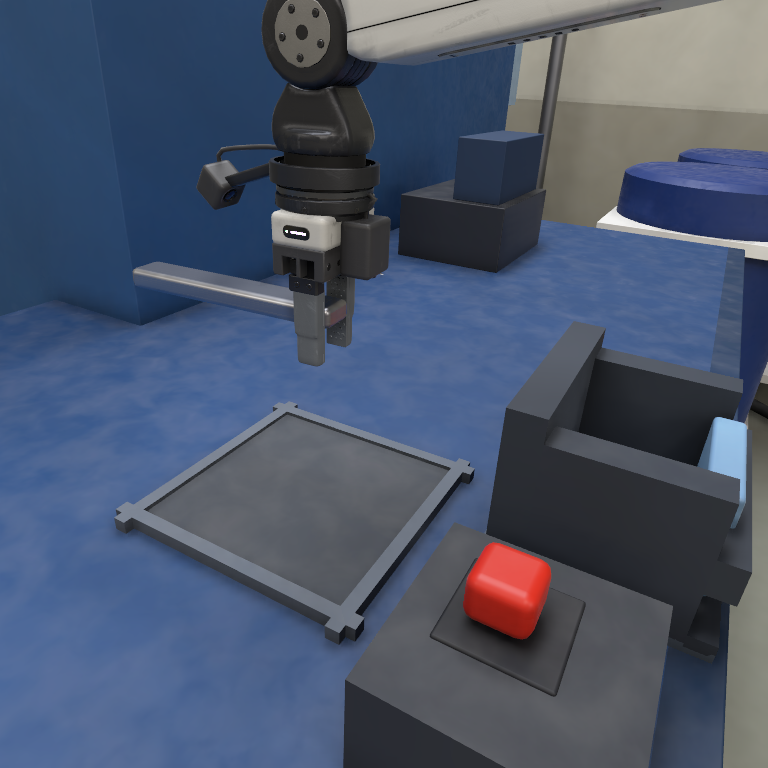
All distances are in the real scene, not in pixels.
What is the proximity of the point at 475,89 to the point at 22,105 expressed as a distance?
129.1 cm

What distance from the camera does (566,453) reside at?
0.40 m

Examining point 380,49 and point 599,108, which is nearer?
point 380,49

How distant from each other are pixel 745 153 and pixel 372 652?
2980 mm

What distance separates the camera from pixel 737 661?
4.647 ft

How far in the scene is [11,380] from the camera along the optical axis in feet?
2.38

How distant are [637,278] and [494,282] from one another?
0.32m

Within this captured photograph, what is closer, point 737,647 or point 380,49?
point 380,49

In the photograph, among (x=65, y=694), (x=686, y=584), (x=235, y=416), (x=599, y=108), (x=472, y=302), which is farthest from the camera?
(x=599, y=108)

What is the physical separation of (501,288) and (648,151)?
338.3cm

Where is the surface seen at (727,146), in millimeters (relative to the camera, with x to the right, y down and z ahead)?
(2107, -1457, 3649)

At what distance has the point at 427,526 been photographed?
522 mm

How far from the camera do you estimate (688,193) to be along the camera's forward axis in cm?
174.5

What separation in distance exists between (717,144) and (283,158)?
162.39 inches

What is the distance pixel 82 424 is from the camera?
646 millimetres

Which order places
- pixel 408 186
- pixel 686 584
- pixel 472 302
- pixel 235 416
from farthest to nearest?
1. pixel 408 186
2. pixel 472 302
3. pixel 235 416
4. pixel 686 584

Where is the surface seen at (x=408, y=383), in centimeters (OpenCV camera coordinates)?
(3.2, -0.1, 76.6)

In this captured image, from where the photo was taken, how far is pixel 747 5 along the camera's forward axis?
11.029ft

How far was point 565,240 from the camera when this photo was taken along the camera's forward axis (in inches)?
59.32

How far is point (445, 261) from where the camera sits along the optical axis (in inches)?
49.86

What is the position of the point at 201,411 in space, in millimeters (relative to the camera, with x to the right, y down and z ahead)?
(-209, 31, 681)

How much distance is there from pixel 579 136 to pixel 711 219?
261.3 centimetres
